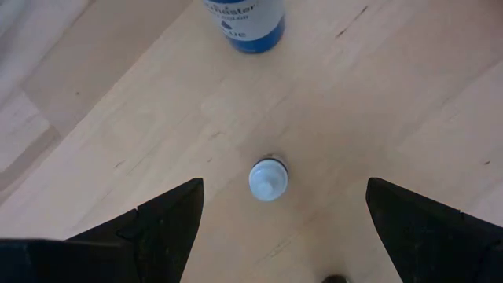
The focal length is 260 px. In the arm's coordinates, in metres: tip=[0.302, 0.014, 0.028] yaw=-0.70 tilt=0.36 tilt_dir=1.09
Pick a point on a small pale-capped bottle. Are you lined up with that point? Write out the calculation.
Small pale-capped bottle: at (268, 180)
Going straight down, the gripper lands at: (277, 188)
Error right in the image ≈ -0.004 m
Error up in the image ≈ 0.003 m
Image right, in the arm's axes = (cos(yaw), sin(yaw)) = (cos(-0.70), sin(-0.70)) = (0.765, -0.644)
Image up, in the arm's axes = (-sin(yaw), cos(yaw)) = (0.644, 0.765)
Move = error right · image right + error up · image up = -0.004 · (0.765, -0.644) + 0.003 · (0.644, 0.765) = (-0.001, 0.005) m
New position = tip + move = (0.302, 0.014) + (-0.001, 0.005) = (0.301, 0.019) m
Distance to move = √((-0.001)² + 0.005²) = 0.005 m
Lined up (within 0.02 m)? 0.005 < 0.02, so yes
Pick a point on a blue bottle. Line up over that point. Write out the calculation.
Blue bottle: at (241, 22)
Going straight down, the gripper lands at: (277, 188)
Error right in the image ≈ -0.014 m
Error up in the image ≈ 0.069 m
Image right, in the arm's axes = (cos(yaw), sin(yaw)) = (cos(-0.70), sin(-0.70)) = (0.765, -0.644)
Image up, in the arm's axes = (-sin(yaw), cos(yaw)) = (0.644, 0.765)
Move = error right · image right + error up · image up = -0.014 · (0.765, -0.644) + 0.069 · (0.644, 0.765) = (0.034, 0.062) m
New position = tip + move = (0.302, 0.014) + (0.034, 0.062) = (0.336, 0.076) m
Distance to move = √(0.034² + 0.062²) = 0.071 m
Lined up before moving (within 0.02 m)? 0.071 ≥ 0.02, so no
